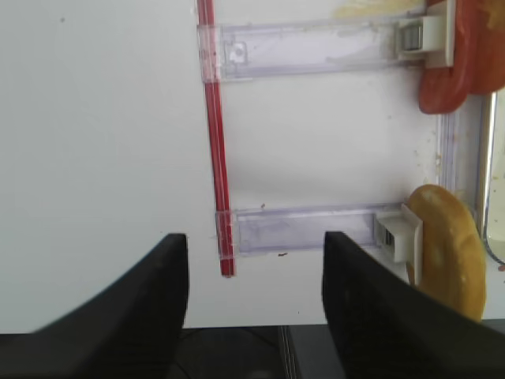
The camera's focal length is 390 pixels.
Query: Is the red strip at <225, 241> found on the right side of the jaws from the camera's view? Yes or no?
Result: No
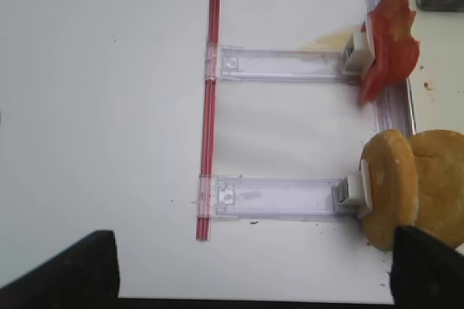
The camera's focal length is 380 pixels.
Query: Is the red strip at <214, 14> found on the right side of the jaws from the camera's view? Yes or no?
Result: No
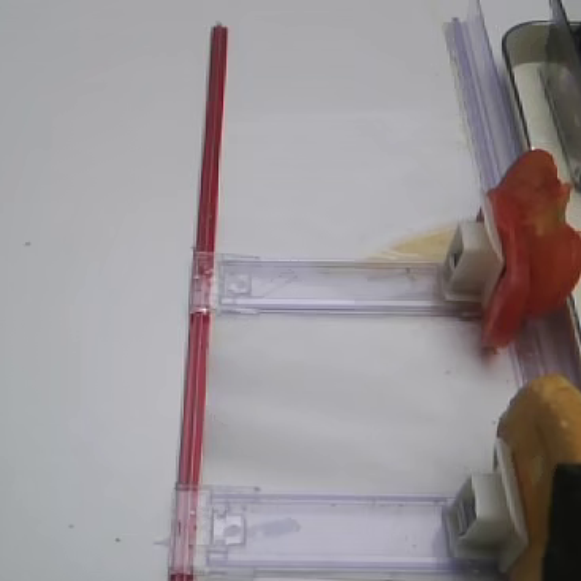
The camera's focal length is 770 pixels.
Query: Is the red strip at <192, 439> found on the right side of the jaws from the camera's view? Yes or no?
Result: No
